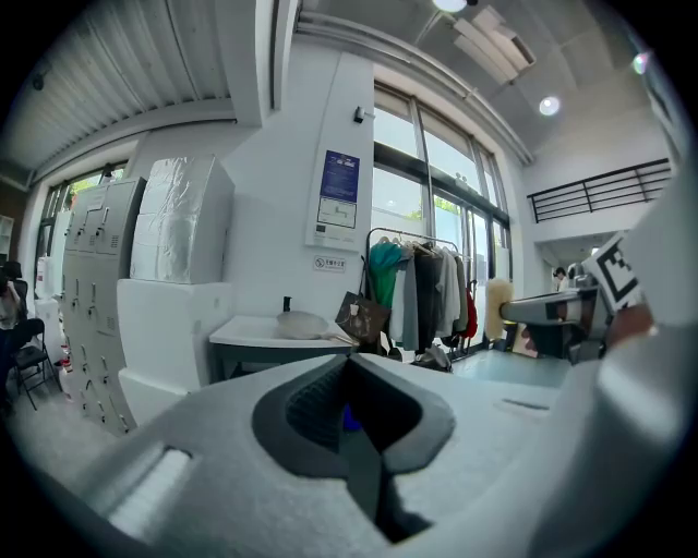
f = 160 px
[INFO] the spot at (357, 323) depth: 112.7 centimetres
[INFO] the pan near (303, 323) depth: 94.4 centimetres
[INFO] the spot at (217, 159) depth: 63.6 centimetres
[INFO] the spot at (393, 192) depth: 184.6 centimetres
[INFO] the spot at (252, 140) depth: 102.9 centimetres
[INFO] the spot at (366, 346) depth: 114.7 centimetres
